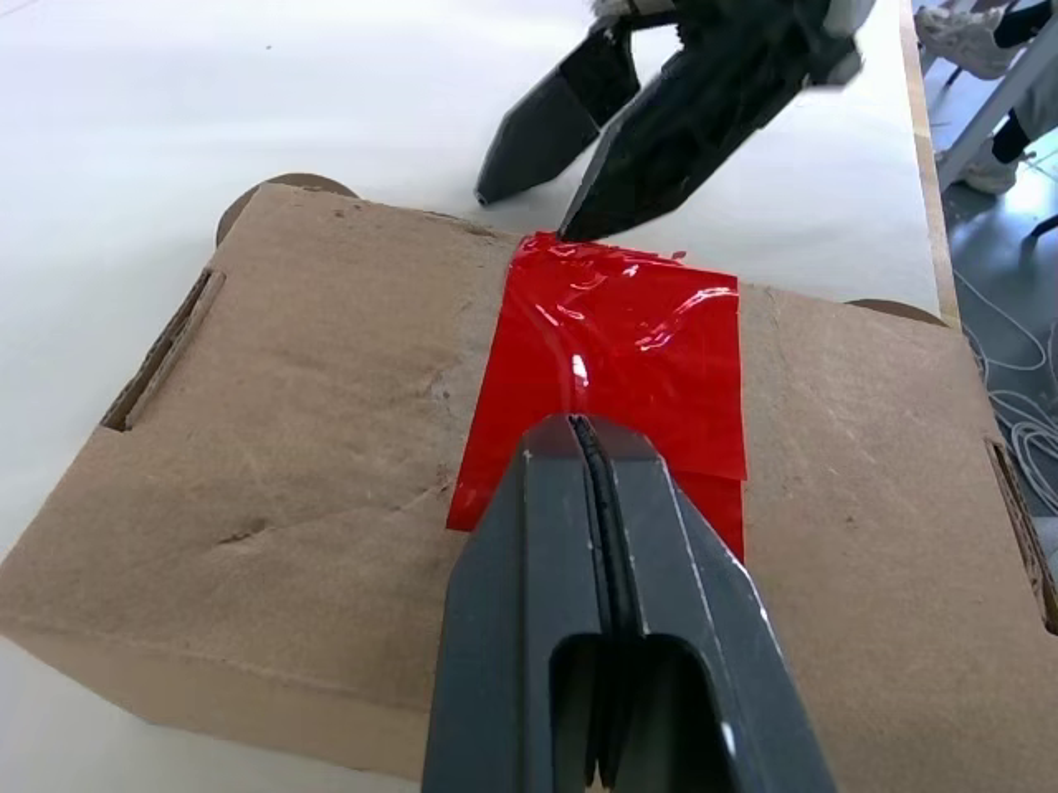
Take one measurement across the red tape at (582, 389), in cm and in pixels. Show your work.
Actual size ≈ 4.4 cm
Edges: (483, 380), (740, 404)
Size in pixels = sqrt((740 - 483)^2 + (404 - 380)^2) = 258 px
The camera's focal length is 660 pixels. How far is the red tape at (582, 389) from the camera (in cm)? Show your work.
Depth = focal length * actual size / size in pixels = 660 * 4.4 / 258 = 11.3 cm
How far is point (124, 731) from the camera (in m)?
0.127
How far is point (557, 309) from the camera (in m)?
0.119
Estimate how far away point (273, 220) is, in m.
0.136
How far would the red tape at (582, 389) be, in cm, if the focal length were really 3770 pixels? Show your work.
Depth = focal length * actual size / size in pixels = 3770 * 4.4 / 258 = 64.3 cm
